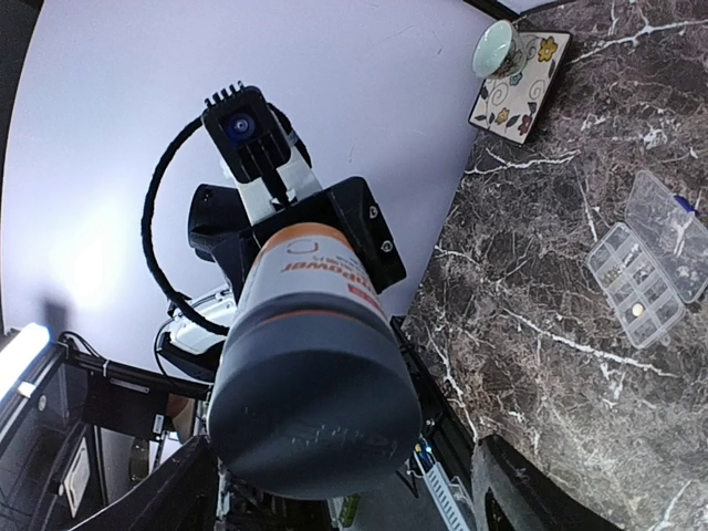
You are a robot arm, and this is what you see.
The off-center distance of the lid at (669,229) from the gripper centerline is 0.325 metres to the right.
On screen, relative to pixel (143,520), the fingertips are higher.
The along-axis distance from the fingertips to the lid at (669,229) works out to 0.209 metres.
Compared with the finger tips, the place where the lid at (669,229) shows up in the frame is higher.
